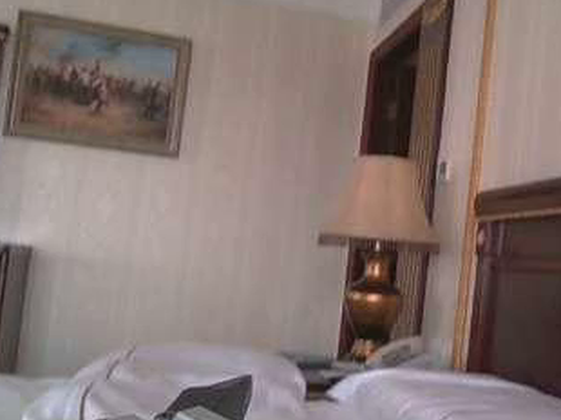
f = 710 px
The spot at [400, 24] sits deeper in the scene than the pillows located at [453, 406], by 1.91 meters.
Between the spot at [551, 252] and the spot at [243, 297], the one closer to the camera is the spot at [551, 252].
From the look of it, the spot at [389, 8] is 3.53 meters from the camera.
How much farther the spot at [26, 239] is than the spot at [406, 352] from the camera: 1.38 meters.
The estimated depth of the spot at [315, 404] from the camera is 1.70 meters.
The actual distance between the spot at [406, 352] and the pillows located at [453, 406] is close to 0.79 meters.
The Euclidean distance from the spot at [400, 24] to the spot at [551, 252] measures 1.88 meters.
